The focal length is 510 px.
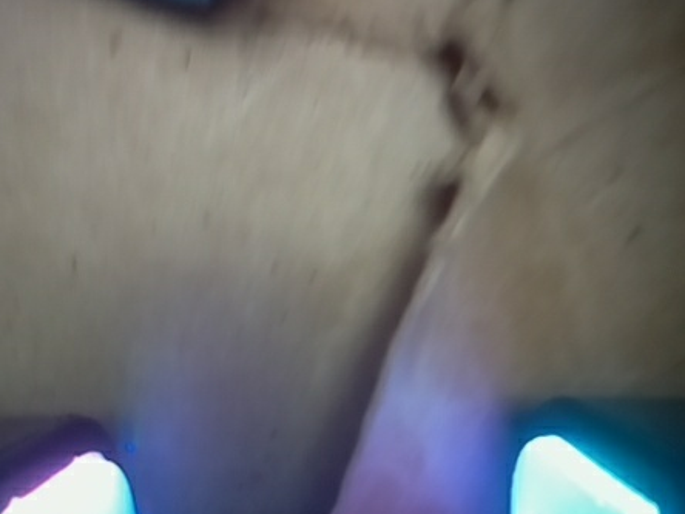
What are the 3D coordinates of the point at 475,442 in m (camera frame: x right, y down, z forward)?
(0.019, 0.026, 0.072)

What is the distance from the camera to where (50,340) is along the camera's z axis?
2.36 inches

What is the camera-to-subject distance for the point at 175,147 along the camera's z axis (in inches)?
2.48

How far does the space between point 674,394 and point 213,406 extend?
69 mm

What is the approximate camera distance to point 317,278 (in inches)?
2.66

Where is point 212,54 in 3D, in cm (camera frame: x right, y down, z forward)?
(-1.6, -2.6, 6.4)

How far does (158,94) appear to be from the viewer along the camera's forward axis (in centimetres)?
6.2

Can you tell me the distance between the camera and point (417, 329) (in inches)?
2.76

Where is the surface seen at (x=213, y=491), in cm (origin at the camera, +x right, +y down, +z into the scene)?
(-1.7, 3.2, 6.6)

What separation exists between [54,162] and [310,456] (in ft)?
0.17

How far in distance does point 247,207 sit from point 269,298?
12mm

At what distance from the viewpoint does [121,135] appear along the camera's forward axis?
6.1 cm

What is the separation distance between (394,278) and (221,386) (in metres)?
0.03

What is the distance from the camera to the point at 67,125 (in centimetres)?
6.0

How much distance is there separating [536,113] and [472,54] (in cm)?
1.2

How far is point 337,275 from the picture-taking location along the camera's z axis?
6.8 centimetres

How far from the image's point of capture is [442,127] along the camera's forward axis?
0.07m

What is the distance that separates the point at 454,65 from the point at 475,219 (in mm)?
21
